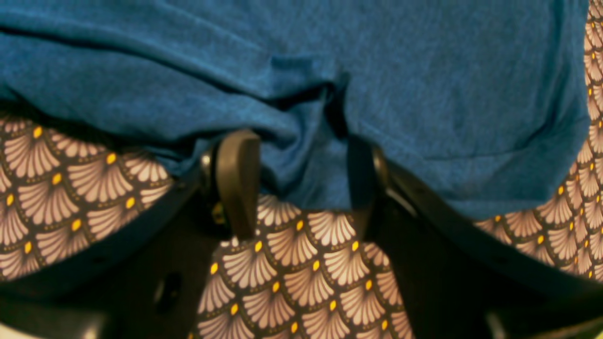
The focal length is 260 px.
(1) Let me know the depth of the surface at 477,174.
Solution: Looks like 178 mm.
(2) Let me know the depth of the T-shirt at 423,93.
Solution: Looks like 176 mm.
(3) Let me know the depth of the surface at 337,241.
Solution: Looks like 167 mm.
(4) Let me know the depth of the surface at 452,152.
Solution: Looks like 175 mm.
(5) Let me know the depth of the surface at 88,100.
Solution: Looks like 132 mm.
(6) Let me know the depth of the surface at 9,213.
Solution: Looks like 137 mm.
